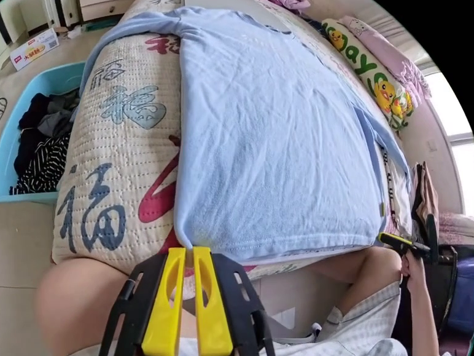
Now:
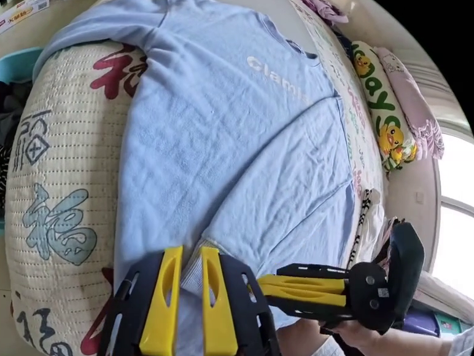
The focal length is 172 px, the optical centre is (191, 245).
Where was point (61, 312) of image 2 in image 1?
[121, 167]
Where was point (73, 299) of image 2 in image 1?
[138, 154]
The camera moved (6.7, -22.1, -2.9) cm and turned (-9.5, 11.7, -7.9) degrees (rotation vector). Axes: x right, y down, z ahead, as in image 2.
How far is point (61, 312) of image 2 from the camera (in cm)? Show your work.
Same point in image 1: (121, 167)
Lens distortion: too large to triangulate
Depth: about 17.6 cm
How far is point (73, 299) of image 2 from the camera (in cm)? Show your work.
Same point in image 1: (138, 154)
Lens distortion: too large to triangulate
Depth: about 18.3 cm
